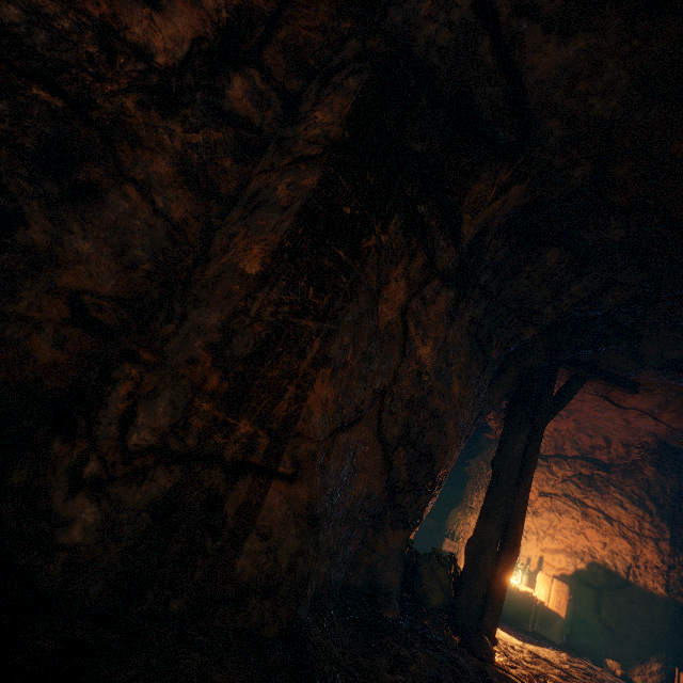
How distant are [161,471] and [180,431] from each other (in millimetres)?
229

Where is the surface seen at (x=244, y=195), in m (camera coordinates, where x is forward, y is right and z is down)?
(2.80, -0.79, -1.19)

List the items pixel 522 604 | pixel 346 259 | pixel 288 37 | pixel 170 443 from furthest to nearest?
pixel 522 604 > pixel 288 37 > pixel 346 259 > pixel 170 443

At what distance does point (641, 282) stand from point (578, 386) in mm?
2127

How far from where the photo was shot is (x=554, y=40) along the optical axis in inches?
102

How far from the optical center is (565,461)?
862cm

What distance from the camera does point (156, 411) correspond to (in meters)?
1.94

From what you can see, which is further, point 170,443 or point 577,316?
point 577,316

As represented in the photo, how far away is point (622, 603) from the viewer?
22.8ft

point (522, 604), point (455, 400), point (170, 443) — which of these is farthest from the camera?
point (522, 604)

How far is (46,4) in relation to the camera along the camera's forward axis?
81.7 inches

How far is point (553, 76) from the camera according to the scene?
9.09 feet

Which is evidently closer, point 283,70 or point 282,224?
point 282,224

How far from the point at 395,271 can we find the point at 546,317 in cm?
273

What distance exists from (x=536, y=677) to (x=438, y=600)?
4.24 feet

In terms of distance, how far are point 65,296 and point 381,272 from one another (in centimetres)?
247

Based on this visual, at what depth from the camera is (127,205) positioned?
2818mm

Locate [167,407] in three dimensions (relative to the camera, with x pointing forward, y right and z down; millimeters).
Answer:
(1980, -1012, 381)

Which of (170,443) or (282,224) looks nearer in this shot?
(170,443)

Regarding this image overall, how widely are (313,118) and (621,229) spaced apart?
11.1ft

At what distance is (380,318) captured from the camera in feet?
10.1

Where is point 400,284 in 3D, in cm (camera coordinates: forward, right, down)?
(317, 55, -53)

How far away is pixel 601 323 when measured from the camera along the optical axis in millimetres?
4930
